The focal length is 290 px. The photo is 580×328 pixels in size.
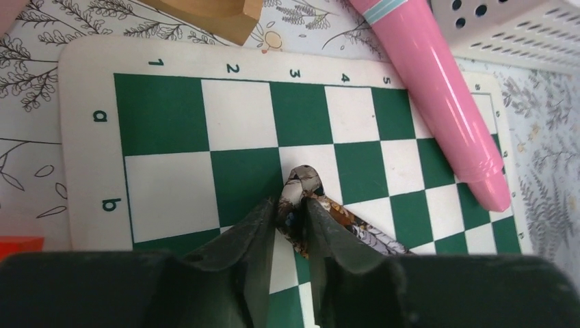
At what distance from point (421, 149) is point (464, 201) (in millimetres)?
60

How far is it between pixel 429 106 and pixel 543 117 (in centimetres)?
21.1

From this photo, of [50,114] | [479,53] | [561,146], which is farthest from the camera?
[561,146]

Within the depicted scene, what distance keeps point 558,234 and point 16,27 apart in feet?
1.437

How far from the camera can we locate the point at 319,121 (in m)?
0.175

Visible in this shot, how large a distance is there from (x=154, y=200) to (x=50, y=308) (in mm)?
105

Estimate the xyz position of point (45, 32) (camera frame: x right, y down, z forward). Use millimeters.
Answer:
(-100, -55, 119)

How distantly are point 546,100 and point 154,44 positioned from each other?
0.396 metres

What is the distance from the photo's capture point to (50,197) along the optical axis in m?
0.113

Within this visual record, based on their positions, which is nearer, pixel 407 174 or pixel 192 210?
pixel 192 210

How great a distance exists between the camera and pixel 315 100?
17.6 centimetres

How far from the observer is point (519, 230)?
26.2cm

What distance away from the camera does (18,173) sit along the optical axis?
10.9 centimetres

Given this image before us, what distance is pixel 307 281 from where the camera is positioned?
158 mm

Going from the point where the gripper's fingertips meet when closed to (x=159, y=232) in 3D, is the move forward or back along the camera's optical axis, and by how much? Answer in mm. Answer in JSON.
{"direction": "back", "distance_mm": 21}

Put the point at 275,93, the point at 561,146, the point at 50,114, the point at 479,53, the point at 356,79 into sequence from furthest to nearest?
the point at 561,146, the point at 479,53, the point at 356,79, the point at 275,93, the point at 50,114

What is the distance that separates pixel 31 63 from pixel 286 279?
14.6 centimetres

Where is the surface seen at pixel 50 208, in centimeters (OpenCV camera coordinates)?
(-9.3, 1.6, 11.2)

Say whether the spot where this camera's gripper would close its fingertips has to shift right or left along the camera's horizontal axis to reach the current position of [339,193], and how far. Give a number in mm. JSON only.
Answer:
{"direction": "right", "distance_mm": 31}

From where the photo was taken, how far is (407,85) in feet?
0.673

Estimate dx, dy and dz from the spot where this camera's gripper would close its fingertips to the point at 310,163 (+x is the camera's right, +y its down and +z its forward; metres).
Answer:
(0.013, -0.021, 0.020)

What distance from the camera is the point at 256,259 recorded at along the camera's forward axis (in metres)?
0.096

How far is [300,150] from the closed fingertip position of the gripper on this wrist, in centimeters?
3.4

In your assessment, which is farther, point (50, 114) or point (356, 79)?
point (356, 79)

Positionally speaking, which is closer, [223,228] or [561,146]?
[223,228]

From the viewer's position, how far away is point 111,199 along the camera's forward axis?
0.122 m

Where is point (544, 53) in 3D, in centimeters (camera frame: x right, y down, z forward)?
(22.7, -10.2, 26.2)
